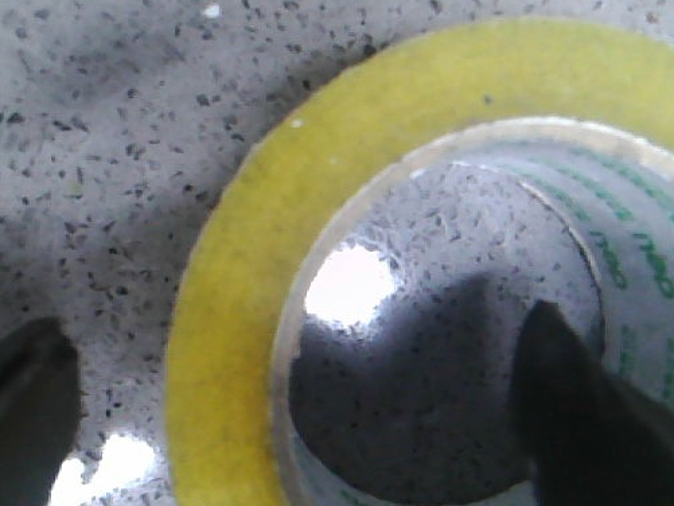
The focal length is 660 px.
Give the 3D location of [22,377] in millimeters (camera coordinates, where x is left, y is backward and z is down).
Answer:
(42, -88, 17)

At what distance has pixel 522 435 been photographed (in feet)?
0.352

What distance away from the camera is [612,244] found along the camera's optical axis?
136mm

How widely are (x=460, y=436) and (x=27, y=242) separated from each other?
9.9 cm

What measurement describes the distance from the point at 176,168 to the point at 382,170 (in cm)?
6.0

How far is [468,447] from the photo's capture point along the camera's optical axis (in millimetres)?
146

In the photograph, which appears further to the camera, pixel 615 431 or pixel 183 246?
pixel 183 246

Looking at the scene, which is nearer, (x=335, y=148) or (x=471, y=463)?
(x=335, y=148)

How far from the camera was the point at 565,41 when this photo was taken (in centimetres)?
9.6

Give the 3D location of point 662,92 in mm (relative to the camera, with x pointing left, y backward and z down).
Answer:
(-48, -99, -24)

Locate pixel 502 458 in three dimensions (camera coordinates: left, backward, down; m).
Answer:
(-0.036, -0.147, 0.045)

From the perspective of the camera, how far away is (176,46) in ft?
0.439

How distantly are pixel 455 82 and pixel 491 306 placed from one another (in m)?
0.066

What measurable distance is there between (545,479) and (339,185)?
0.053 metres

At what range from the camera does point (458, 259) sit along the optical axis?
14.4 centimetres

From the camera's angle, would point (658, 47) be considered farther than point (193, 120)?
No

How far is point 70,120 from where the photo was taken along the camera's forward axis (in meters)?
0.132

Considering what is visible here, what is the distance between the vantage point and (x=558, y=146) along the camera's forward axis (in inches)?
4.00

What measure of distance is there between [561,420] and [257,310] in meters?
0.046

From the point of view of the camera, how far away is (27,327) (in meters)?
0.094

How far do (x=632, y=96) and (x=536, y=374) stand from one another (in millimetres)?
44
